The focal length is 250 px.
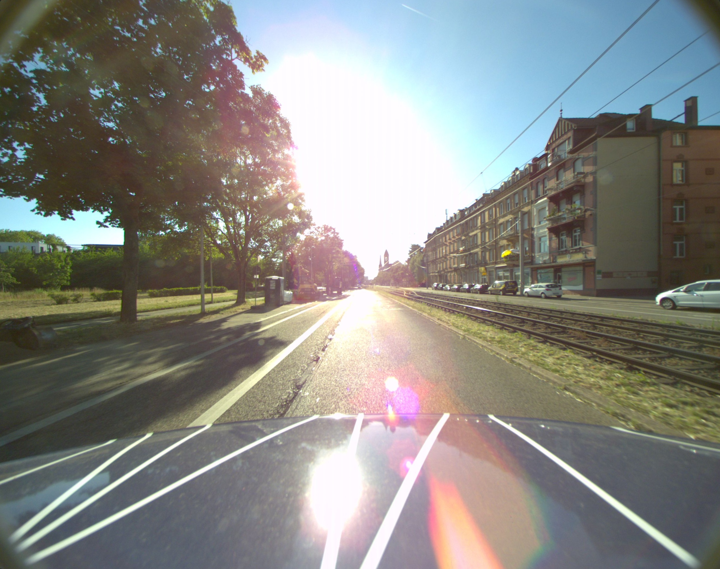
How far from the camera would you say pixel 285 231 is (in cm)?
2030

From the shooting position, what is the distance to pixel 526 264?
34.3 meters

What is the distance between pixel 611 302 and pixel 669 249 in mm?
10227

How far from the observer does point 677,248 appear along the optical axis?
23.6 m

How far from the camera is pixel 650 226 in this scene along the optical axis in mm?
23717

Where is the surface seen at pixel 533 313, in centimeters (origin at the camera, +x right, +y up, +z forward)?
(908, -140, 1337)

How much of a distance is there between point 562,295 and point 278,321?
1036 inches

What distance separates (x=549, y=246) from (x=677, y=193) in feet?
33.8

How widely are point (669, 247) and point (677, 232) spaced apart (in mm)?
1457

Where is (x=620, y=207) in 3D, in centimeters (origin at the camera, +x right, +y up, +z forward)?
(2431, 747, 2371)

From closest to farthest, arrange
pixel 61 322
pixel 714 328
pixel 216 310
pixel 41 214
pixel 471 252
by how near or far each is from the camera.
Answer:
pixel 41 214 < pixel 714 328 < pixel 61 322 < pixel 216 310 < pixel 471 252

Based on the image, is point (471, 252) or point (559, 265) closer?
point (559, 265)

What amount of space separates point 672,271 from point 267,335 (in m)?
35.4

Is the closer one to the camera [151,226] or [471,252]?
[151,226]

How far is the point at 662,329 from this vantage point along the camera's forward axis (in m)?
7.68

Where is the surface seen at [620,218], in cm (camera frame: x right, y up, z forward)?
(2433, 643, 2370)

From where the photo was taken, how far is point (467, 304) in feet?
61.4

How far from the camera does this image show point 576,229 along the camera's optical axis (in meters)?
26.3

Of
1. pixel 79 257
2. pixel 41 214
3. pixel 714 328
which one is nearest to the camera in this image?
pixel 41 214

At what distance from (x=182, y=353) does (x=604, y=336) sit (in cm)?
1232

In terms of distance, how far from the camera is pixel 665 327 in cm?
863

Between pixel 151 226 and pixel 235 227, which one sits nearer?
pixel 151 226

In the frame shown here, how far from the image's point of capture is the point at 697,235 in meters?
23.3
